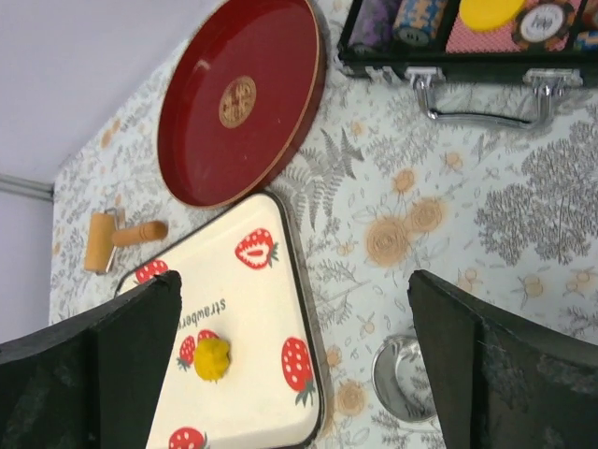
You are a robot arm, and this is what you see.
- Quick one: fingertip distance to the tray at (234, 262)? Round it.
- 13 inches
